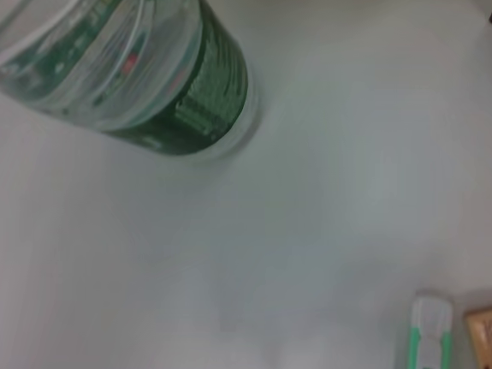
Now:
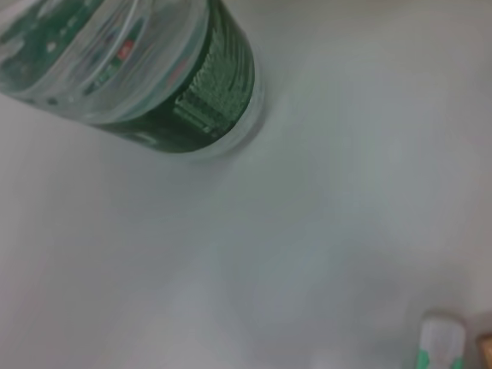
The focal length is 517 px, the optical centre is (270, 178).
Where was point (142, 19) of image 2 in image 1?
[144, 33]
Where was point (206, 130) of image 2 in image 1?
[205, 132]
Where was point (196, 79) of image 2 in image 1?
[193, 85]
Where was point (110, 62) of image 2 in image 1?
[117, 75]
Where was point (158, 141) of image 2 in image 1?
[162, 145]
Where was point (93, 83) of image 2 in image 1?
[102, 94]
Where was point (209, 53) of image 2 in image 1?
[204, 62]
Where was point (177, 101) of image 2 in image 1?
[177, 106]
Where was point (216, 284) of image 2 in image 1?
[220, 276]
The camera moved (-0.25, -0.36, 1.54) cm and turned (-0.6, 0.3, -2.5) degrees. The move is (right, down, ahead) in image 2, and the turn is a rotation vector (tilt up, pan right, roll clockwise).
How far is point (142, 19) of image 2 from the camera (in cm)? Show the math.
Same point in image 1: (144, 33)
Lens distortion: small
Without the rotation = (144, 33) rotated by (0.6, -0.3, 2.5) degrees = (147, 22)
Disparity in x = 147 - 142 = 5 px, too small to triangulate
Depth ~ 11.5 cm
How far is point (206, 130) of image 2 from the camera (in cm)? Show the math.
Same point in image 1: (205, 132)
Lens distortion: small
Without the rotation = (205, 132) rotated by (0.6, -0.3, 2.5) degrees = (204, 124)
Disparity in y = 124 - 130 = -6 px, too small to triangulate
Depth ~ 17.5 cm
